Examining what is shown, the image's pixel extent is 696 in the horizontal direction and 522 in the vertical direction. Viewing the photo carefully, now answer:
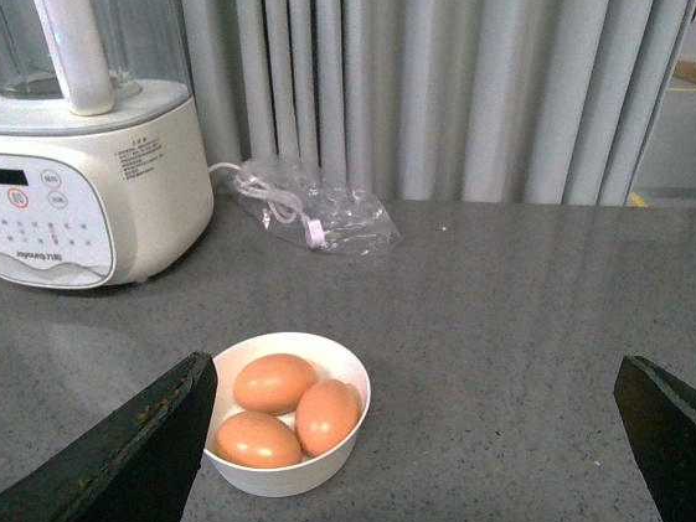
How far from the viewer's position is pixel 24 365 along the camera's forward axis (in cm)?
42.5

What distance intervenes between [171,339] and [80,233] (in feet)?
0.411

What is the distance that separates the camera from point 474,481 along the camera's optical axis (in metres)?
0.317

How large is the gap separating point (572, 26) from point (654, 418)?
61.1cm

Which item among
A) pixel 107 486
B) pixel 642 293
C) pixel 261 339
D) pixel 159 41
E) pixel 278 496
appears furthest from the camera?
pixel 159 41

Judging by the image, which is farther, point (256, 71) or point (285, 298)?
point (256, 71)

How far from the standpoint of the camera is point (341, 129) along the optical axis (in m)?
0.663

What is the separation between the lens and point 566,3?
56.8 centimetres

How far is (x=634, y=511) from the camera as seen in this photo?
29.6 centimetres

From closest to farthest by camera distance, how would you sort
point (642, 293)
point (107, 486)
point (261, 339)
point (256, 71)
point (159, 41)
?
1. point (107, 486)
2. point (261, 339)
3. point (642, 293)
4. point (159, 41)
5. point (256, 71)

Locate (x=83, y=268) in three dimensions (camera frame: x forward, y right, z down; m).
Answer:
(0.467, -0.246, 0.007)

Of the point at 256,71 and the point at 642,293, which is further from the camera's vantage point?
the point at 256,71

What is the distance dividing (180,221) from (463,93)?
0.400 metres

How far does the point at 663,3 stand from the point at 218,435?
0.635m

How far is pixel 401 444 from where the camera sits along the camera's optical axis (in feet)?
1.131

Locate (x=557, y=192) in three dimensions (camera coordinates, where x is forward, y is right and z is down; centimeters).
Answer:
(69.1, 29.9, -9.7)

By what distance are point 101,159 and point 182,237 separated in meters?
0.124

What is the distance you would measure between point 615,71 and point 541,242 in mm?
227

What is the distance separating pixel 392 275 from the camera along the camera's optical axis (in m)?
0.535

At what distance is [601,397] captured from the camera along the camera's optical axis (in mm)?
376

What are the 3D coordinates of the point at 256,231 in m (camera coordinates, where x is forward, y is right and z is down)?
(0.627, -0.115, -0.038)

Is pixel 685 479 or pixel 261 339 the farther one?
pixel 261 339

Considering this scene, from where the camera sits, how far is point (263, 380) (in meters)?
0.347
